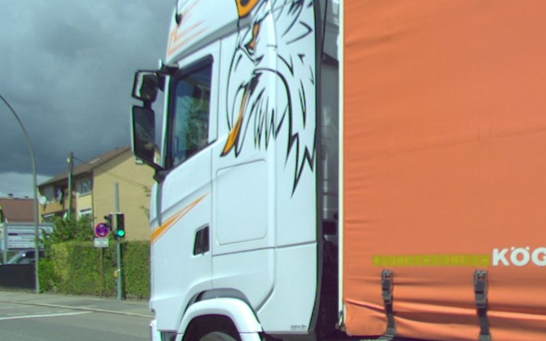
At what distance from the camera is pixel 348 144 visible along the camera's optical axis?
3589 mm

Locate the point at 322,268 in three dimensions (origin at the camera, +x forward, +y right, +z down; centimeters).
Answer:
(365, 29, 53)

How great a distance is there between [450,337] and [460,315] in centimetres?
21

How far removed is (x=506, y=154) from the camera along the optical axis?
490 cm

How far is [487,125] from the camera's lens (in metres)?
4.77

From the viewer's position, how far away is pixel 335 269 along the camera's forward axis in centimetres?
357

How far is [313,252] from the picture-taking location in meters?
3.74

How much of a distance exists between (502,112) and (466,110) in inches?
18.8

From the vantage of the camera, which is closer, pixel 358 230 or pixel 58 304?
pixel 358 230

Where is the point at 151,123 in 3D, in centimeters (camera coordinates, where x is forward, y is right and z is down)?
(498, -85, -32)

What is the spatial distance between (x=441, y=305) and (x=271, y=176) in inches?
51.7

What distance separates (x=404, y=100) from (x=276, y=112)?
1.21m

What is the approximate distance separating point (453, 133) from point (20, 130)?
30.7 metres

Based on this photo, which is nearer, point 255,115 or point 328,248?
point 328,248

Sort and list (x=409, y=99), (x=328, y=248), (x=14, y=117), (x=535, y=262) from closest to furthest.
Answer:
(x=535, y=262)
(x=409, y=99)
(x=328, y=248)
(x=14, y=117)

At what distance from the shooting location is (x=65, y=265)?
29.1 metres

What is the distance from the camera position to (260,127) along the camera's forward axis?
4.37 m

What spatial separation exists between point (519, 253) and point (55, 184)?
6815 centimetres

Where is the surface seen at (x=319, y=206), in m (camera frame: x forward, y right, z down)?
(3.76, 0.27, 0.20)

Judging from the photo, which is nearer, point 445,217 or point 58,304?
point 445,217

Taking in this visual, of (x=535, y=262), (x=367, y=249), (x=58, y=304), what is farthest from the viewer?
(x=58, y=304)

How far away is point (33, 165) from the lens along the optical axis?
3269 cm

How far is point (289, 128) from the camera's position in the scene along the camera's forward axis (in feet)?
13.0
